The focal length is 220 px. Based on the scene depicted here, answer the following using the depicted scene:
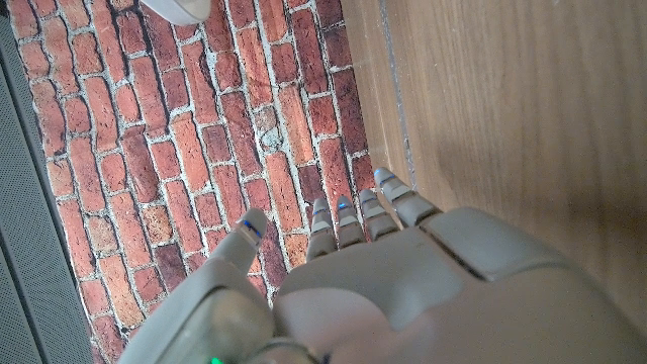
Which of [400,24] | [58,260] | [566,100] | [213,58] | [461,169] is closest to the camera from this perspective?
[566,100]

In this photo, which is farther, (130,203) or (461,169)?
(130,203)

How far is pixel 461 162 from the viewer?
0.17 meters

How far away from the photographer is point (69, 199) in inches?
22.62

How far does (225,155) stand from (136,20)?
14.42 inches

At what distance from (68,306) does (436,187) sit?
67.49 inches

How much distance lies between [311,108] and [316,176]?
0.15 meters

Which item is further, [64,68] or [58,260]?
[58,260]

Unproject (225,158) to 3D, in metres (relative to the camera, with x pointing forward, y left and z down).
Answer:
(0.572, 0.235, -0.069)

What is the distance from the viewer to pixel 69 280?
1141 mm

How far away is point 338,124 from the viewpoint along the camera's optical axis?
0.55m

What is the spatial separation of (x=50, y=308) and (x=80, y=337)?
0.19 metres

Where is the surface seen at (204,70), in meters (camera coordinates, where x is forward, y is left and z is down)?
(0.554, 0.280, -0.266)

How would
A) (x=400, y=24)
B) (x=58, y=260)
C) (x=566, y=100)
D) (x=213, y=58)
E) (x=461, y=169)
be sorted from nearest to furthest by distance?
(x=566, y=100), (x=461, y=169), (x=400, y=24), (x=213, y=58), (x=58, y=260)

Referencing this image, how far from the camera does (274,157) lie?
22.19 inches

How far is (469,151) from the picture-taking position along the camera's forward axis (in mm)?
161

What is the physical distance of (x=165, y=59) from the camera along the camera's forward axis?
0.56 metres

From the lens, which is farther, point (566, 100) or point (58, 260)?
point (58, 260)

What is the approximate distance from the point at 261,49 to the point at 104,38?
15.62 inches

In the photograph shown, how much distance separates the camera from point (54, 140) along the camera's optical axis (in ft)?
1.90

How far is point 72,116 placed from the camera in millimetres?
580

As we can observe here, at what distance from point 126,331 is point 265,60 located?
0.75 meters

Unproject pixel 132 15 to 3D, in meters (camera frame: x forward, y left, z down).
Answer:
(0.550, 0.453, -0.387)
